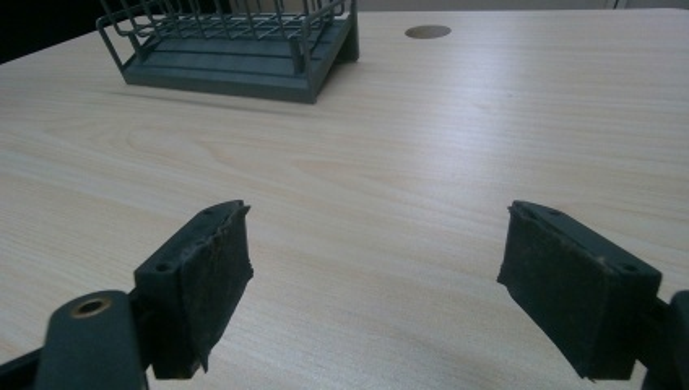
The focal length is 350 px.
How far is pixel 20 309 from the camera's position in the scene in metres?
0.165

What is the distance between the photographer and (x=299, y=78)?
0.295 metres

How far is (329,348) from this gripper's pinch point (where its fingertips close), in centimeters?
6.0

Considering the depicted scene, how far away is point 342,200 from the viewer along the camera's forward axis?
0.644 feet

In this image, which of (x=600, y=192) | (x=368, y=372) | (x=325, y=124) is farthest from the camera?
(x=325, y=124)

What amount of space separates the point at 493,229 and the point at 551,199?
0.146ft

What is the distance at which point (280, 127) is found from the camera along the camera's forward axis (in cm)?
26.5

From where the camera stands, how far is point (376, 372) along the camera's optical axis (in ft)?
0.418

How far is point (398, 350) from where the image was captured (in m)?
0.133

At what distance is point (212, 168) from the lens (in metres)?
0.234

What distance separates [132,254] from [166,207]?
0.034m

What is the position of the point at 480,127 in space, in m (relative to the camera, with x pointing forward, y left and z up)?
(0.242, -0.094, 0.046)

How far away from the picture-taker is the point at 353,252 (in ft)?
0.551

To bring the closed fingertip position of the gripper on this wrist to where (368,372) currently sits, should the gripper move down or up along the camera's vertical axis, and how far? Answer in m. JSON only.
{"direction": "down", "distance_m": 0.058}

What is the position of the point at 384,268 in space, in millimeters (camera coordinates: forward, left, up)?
(160, -18, -34)

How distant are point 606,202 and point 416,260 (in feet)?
0.359

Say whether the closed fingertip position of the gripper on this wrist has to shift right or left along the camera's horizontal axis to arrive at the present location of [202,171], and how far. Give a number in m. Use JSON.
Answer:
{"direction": "left", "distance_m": 0.102}

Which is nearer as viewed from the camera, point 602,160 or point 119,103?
point 602,160

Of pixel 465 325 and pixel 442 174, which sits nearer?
pixel 465 325

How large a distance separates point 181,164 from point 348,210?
0.420ft

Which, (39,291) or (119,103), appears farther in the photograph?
(119,103)

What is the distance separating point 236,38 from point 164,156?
17.9 cm

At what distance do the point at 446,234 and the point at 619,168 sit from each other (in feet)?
0.390

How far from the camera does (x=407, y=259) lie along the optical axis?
0.162m

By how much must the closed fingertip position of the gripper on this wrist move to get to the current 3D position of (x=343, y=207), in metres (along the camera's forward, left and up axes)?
(0.079, 0.009, 0.000)

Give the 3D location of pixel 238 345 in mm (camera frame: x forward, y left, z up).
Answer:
(141, 42, -60)

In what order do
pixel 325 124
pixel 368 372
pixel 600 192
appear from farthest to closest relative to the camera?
1. pixel 325 124
2. pixel 600 192
3. pixel 368 372
